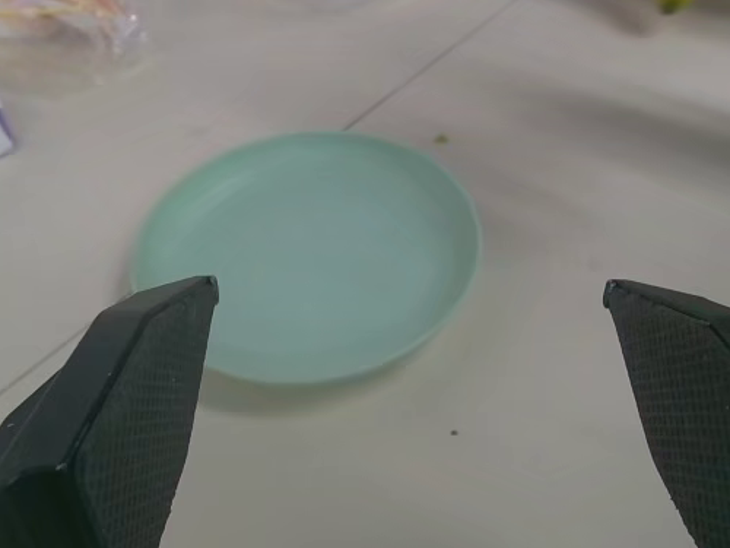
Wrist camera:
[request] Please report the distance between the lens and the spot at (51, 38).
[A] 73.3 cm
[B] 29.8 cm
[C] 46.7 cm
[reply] [C] 46.7 cm
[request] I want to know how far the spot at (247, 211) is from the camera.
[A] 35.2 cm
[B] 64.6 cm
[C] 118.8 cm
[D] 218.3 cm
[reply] [A] 35.2 cm
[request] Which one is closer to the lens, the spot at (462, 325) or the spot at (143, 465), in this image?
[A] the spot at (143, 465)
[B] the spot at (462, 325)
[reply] [A] the spot at (143, 465)
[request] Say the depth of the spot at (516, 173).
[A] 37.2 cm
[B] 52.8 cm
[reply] [A] 37.2 cm
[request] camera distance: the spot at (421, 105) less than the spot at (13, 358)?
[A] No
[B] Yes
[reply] [A] No
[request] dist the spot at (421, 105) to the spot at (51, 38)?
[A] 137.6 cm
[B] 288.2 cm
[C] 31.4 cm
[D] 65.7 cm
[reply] [C] 31.4 cm
